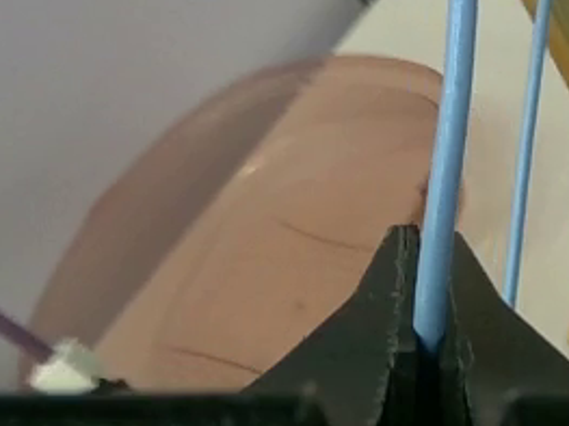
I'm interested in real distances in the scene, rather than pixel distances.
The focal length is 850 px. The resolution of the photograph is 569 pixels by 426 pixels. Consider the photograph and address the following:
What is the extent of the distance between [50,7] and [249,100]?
0.207 meters

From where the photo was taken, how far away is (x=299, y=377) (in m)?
0.085

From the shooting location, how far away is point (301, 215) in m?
0.869

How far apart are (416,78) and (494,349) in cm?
67.7

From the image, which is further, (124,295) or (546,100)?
(124,295)

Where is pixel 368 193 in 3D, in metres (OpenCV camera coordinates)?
(0.084, -0.019, 0.831)

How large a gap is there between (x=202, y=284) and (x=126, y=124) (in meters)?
0.191

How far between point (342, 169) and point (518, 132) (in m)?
0.183

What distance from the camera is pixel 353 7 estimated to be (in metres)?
1.086

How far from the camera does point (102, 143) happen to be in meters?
0.922

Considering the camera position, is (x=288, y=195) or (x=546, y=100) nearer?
(x=546, y=100)

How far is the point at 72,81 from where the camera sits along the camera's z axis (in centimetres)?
88.2

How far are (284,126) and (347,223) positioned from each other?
0.132 meters

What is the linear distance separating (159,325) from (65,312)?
106 millimetres

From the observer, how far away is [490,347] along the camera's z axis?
0.090 metres

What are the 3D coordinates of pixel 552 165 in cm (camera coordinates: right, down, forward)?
(24.0, -4.2, 73.3)

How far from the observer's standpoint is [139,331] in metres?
0.884

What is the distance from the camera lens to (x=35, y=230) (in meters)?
0.903

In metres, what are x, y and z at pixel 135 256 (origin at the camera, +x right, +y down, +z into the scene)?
(-0.142, 0.041, 0.880)

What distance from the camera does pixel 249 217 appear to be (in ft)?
2.995
